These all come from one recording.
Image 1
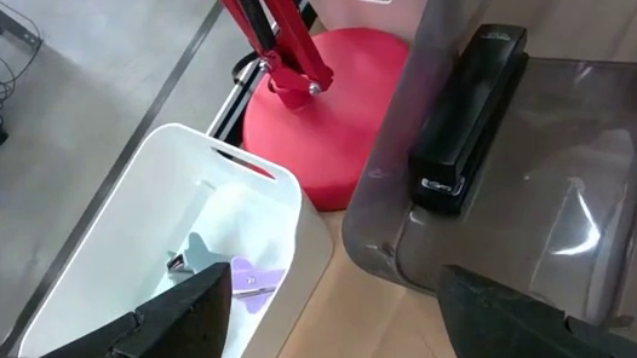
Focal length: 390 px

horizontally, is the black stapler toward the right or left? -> Right
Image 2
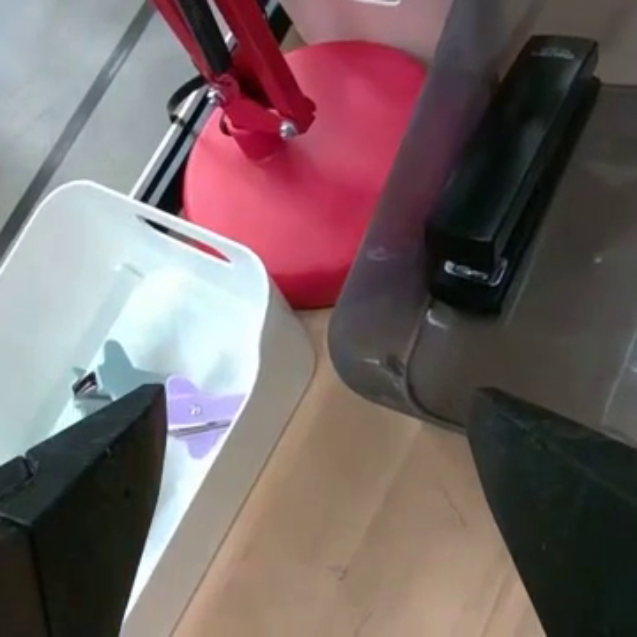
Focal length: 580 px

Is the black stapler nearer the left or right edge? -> Right
